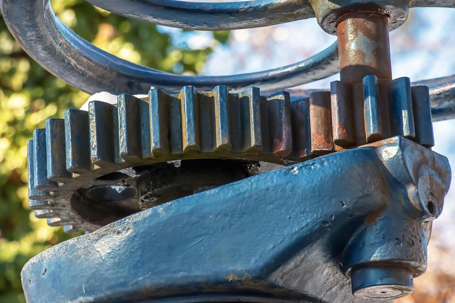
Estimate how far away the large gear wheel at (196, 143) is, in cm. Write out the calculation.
Edges: (27, 188), (427, 87)
Actual span ≈ 29.1 cm
Span in the image = sqrt((427 - 27)^2 + (188 - 87)^2) = 413 px
Focal length ≈ 1480 px
Distance = focal length * actual span / span in the image = 1480 * 29.1 / 413 = 104.3 cm
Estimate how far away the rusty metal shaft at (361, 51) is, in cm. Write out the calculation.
Edges: (358, 11), (358, 82)
Actual span ≈ 5.0 cm
Span in the image = 82 - 11 = 71 px
Distance = focal length * actual span / span in the image = 1480 * 5.0 / 71 = 104.2 cm
